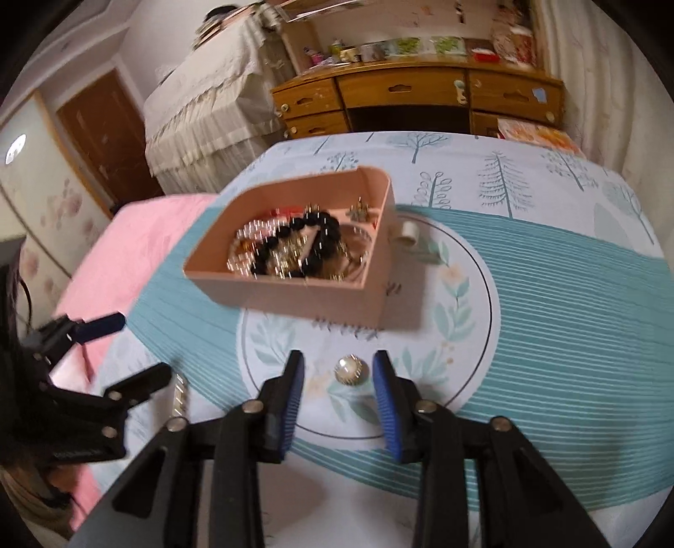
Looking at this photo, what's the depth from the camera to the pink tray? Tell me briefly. Its depth is about 16.1 centimetres.
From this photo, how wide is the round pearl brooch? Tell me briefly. The round pearl brooch: about 2.2 centimetres.
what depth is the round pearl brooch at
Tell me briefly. I'd say 15.8 centimetres.
